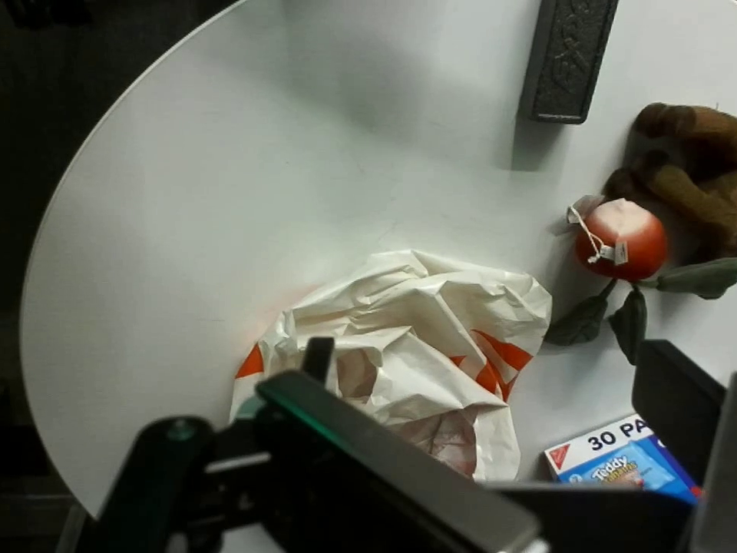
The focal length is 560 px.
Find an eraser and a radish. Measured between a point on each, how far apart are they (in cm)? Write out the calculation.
Eraser: at (570, 65), depth ≈ 46.5 cm
Radish: at (636, 244), depth ≈ 50.2 cm
Offset across the image ≈ 16.2 cm
Depth offset = 50.2 − 46.5 = 3.7 cm
Total distance = √(offset across the image² + depth offset²) = √(16.2² + 3.7²) = 16.6 cm
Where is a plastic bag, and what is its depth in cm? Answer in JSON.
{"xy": [424, 303], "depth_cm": 53.6}
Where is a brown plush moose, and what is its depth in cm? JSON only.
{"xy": [720, 165], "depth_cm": 51.7}
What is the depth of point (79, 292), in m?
0.53
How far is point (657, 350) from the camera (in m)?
0.15
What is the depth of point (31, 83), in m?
1.25
